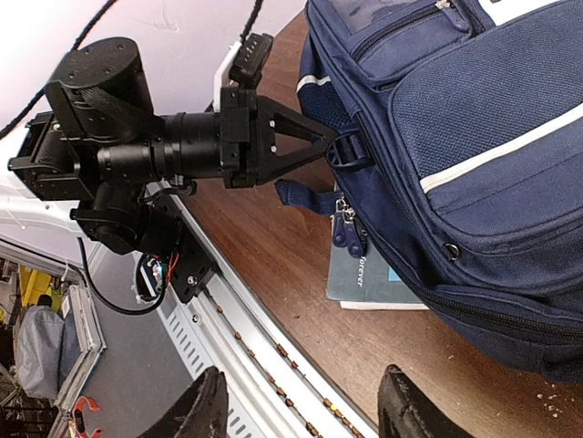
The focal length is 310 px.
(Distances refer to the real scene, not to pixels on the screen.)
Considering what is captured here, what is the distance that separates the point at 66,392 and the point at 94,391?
0.076m

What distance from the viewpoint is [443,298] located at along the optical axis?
16.3 cm

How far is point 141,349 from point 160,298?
0.336ft

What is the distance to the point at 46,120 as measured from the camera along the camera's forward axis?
0.661ft

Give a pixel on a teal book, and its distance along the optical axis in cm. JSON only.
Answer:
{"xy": [364, 278], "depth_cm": 25.2}

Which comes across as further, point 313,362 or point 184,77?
point 184,77

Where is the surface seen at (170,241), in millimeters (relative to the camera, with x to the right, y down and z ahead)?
(-163, 32, 380)

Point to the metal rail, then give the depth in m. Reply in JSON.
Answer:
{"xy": [264, 338], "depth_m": 0.294}

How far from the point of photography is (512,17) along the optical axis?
0.167 m

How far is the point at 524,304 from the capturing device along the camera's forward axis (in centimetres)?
12.4

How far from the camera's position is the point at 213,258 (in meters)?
0.366

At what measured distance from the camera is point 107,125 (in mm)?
176

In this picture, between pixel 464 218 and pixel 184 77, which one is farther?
pixel 184 77

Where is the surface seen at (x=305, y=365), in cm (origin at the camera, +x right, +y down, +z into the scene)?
(0.9, 13.6, 26.2)

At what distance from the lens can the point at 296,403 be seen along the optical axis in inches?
9.87

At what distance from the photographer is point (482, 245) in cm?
14.5

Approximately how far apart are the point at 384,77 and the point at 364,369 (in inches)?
9.43

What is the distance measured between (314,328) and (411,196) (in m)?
0.156

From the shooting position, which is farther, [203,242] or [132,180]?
[203,242]
